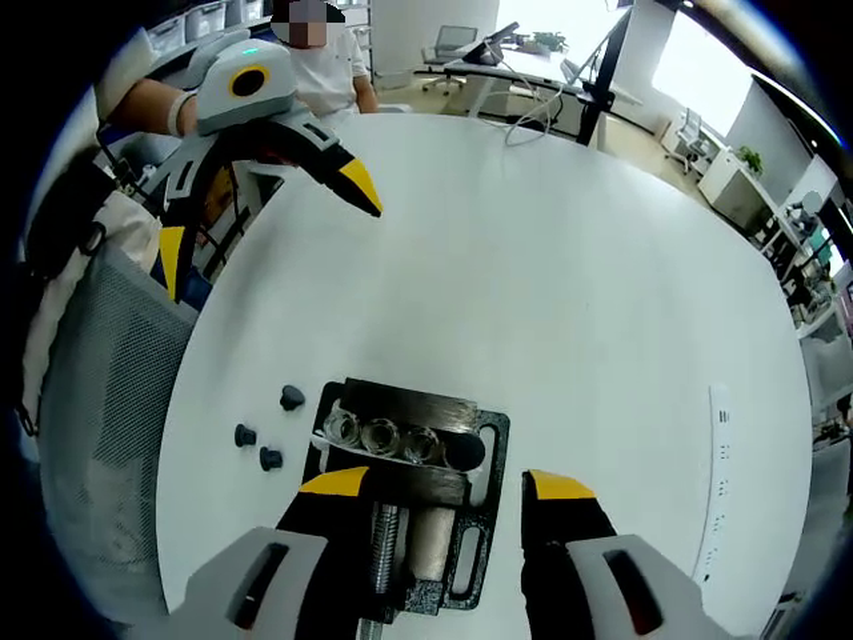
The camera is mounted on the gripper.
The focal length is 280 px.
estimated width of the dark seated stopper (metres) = 0.019
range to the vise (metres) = 0.157
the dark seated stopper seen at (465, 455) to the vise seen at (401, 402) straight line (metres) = 0.050
